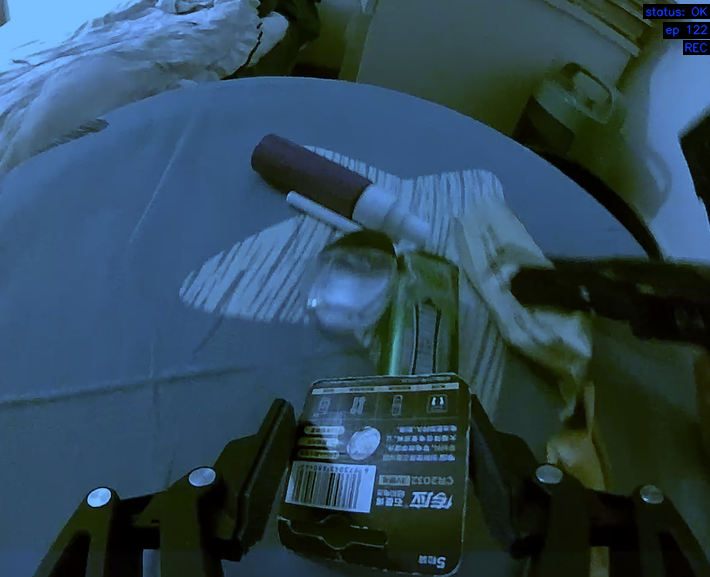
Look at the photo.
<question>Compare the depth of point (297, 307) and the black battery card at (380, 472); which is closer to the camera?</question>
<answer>the black battery card at (380, 472)</answer>
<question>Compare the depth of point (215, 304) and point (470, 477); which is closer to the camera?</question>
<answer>point (470, 477)</answer>
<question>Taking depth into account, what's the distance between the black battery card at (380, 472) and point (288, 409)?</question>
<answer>approx. 0.033 metres</answer>
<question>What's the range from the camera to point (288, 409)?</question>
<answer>approx. 0.106 metres</answer>
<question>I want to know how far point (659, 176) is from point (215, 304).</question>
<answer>approx. 0.806 metres</answer>
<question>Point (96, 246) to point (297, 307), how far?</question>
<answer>approx. 0.106 metres</answer>
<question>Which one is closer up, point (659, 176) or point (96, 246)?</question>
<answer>point (96, 246)</answer>
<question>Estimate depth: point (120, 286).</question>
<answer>approx. 0.138 metres</answer>
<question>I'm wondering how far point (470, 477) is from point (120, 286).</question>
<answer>approx. 0.154 metres</answer>
